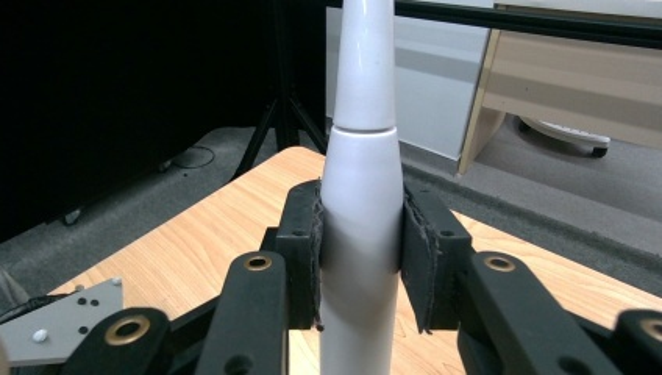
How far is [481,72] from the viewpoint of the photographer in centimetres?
117.7

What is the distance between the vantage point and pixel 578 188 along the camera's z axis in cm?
132.6

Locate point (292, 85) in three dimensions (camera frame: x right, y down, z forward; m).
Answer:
(-0.155, -0.420, 1.400)

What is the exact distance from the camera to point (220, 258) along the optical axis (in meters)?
0.388

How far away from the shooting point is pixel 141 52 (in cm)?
120.4

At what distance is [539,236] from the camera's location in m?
1.144

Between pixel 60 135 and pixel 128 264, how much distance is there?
1.017m

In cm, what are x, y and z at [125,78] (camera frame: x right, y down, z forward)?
(-73.0, -38.6, 120.2)

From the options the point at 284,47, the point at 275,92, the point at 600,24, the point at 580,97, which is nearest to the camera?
the point at 600,24

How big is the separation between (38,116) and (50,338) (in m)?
1.191

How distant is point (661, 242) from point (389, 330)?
1.465 m

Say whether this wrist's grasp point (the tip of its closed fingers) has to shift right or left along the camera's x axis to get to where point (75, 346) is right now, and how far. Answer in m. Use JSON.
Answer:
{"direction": "left", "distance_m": 0.147}

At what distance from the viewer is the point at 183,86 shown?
54.79 inches

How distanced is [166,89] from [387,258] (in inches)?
57.98

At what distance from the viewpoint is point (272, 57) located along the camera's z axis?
4.251 feet

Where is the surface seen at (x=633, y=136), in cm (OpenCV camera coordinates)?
(91.8, -15.3, 102.1)

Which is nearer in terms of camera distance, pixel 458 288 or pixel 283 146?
pixel 458 288

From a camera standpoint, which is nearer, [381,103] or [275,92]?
[381,103]

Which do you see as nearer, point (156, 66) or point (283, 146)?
point (156, 66)

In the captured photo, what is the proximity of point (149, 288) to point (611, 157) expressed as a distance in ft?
6.020

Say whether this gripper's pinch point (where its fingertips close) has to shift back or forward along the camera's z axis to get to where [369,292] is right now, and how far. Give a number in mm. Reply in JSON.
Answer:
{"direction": "back", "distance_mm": 19}

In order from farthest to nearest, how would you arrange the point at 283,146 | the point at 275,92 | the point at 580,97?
1. the point at 283,146
2. the point at 275,92
3. the point at 580,97

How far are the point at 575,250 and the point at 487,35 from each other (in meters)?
0.758

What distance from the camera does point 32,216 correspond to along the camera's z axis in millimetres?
1147

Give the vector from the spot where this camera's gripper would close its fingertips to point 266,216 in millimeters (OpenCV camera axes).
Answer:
(-92, 31, 327)

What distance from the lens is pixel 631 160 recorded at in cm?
145.8

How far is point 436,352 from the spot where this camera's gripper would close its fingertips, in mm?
246
